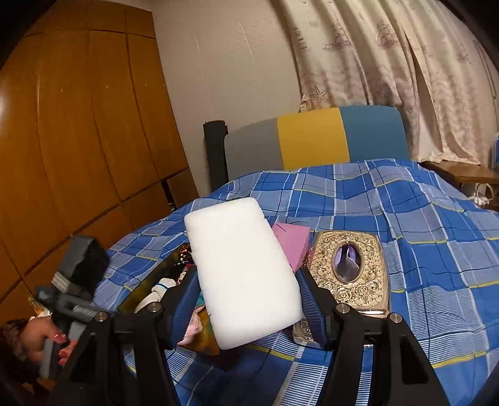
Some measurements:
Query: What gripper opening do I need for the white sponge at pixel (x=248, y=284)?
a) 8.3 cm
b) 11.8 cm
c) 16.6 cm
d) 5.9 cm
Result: d) 5.9 cm
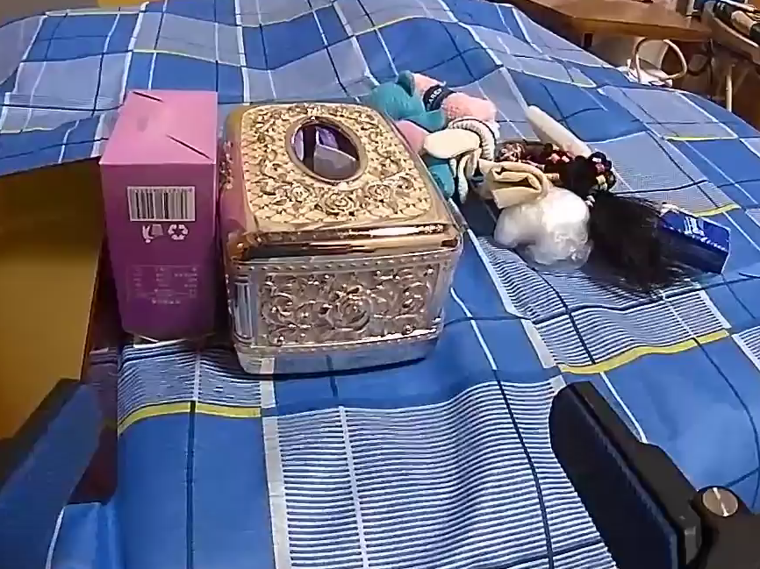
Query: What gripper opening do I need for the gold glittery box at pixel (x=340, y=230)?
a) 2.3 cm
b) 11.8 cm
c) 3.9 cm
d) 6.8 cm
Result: b) 11.8 cm
